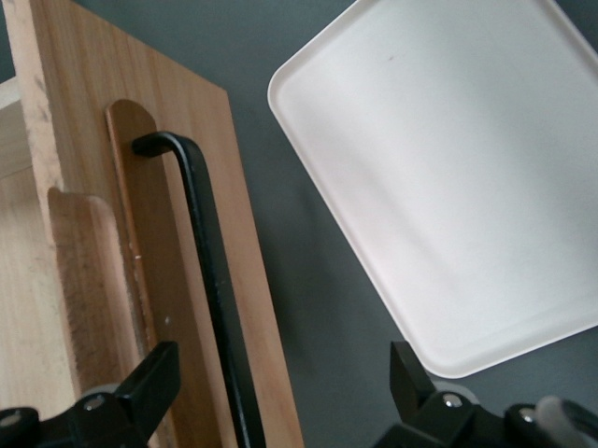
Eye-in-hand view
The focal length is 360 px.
Operator: Find the difference in distance from the camera, the point at <509, 126> versus the spot at pixel <141, 243>. Report lengths in centimetres. Number only.
Robot: 18.5
Operator: depth of the point at <566, 64>
Report lengths in centimetres. Number only.
Robot: 32.1
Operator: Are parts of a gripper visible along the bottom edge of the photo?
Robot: Yes, they are
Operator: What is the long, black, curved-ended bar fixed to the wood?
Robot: A handle
Operator: The tray at pixel <448, 177> is how far from the camera (centimetres)? Number only.
Robot: 36.2
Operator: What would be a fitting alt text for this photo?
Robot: A wooden piece with a black handle sits beside a white tray on a dark grey surface, seen from above a gripper.
Operator: i need the depth for the point at <7, 323>
Report lengths in centimetres. Number only.
Robot: 30.0
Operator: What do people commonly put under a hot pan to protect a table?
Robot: A trivet
